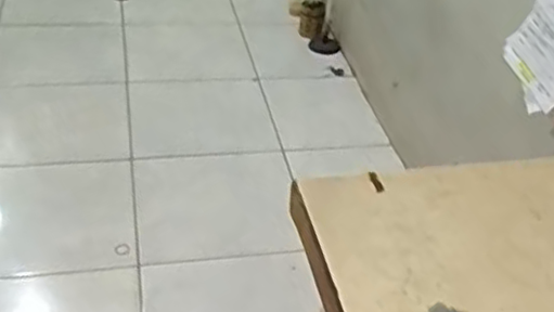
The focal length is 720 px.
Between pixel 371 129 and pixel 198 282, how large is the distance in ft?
2.839

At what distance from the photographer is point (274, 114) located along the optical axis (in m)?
2.196

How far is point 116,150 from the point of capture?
2082 millimetres

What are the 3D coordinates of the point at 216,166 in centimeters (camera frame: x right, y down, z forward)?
(-15.0, 2.6, 179.3)

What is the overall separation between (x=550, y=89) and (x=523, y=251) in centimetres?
53.5

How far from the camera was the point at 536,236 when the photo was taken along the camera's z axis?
0.599 m

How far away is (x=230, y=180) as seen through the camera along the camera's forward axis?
1.732 meters

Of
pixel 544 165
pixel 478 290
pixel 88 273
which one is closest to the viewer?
pixel 478 290

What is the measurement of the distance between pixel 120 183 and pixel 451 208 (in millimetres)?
1228

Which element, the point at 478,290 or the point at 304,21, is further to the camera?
the point at 304,21

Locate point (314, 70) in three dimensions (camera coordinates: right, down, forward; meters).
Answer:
(0.125, -0.279, 2.371)

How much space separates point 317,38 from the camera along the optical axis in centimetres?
251.5

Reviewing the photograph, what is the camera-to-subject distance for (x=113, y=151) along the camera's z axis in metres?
2.079

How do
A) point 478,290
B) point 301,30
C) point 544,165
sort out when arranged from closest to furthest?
point 478,290 → point 544,165 → point 301,30

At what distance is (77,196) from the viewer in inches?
69.59

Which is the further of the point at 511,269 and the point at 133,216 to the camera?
the point at 133,216

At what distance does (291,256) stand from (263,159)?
313 mm

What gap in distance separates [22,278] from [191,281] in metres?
0.329

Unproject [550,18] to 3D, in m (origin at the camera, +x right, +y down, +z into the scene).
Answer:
(0.402, -0.202, 1.047)

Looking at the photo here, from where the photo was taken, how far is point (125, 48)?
7.886ft

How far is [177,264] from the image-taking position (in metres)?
1.546

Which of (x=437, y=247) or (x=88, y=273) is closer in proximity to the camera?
(x=437, y=247)

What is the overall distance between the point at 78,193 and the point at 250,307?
1.873ft
